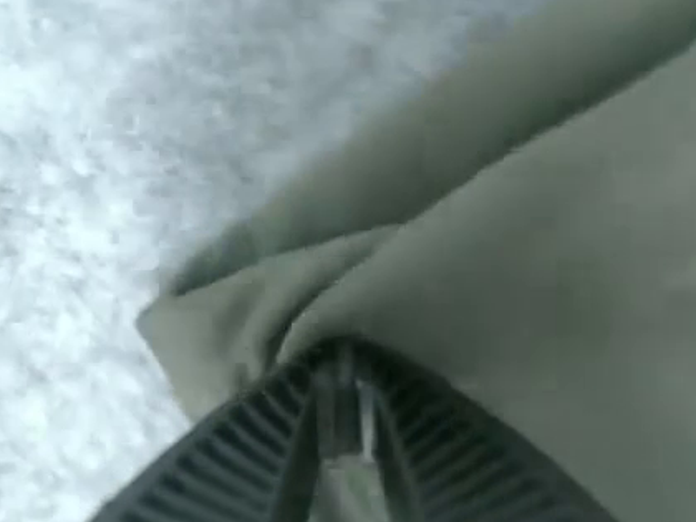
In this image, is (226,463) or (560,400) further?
(560,400)

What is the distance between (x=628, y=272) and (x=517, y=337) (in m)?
0.02

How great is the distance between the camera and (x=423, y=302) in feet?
0.43

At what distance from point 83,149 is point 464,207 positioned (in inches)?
2.62

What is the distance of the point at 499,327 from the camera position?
13.0 centimetres

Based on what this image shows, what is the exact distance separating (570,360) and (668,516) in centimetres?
3.5

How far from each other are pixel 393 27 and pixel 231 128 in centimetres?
3.2

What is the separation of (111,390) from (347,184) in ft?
0.19

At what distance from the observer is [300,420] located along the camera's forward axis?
111mm

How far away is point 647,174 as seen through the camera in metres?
0.12

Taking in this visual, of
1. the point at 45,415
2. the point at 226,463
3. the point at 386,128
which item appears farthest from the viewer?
the point at 45,415

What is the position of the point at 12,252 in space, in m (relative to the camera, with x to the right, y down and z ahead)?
(-0.060, -0.002, 0.138)

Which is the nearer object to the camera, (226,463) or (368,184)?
(226,463)

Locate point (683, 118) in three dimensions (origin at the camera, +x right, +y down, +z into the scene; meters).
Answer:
(0.053, -0.023, 0.115)

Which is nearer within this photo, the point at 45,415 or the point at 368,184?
the point at 368,184

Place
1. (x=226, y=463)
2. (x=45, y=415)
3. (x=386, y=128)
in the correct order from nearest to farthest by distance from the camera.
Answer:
(x=226, y=463)
(x=386, y=128)
(x=45, y=415)

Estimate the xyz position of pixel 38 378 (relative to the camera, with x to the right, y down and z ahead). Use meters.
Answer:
(-0.057, 0.022, 0.144)

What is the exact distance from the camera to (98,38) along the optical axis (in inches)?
5.01

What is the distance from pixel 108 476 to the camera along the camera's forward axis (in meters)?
0.15

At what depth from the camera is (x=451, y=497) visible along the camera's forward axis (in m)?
0.09

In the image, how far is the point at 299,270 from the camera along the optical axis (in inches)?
4.91

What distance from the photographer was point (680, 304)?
12.5 centimetres
